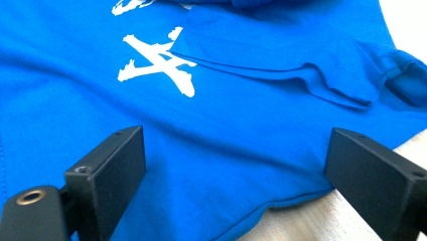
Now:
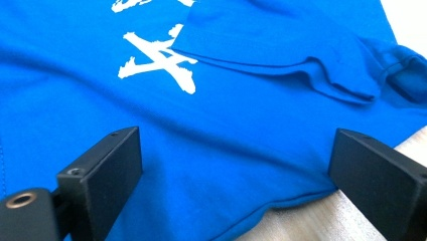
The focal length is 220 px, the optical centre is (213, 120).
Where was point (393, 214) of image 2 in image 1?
on the gripper
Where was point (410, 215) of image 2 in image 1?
on the gripper
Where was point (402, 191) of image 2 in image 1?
on the gripper
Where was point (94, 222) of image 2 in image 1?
on the gripper
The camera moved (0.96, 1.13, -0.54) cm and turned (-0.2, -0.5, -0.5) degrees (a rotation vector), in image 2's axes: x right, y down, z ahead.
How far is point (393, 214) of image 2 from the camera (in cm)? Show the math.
In image 1: it moves with the camera, so can't triangulate
Depth by eye ≈ 6.0 cm
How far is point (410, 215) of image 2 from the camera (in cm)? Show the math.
In image 1: it moves with the camera, so can't triangulate
Depth by eye ≈ 5.6 cm
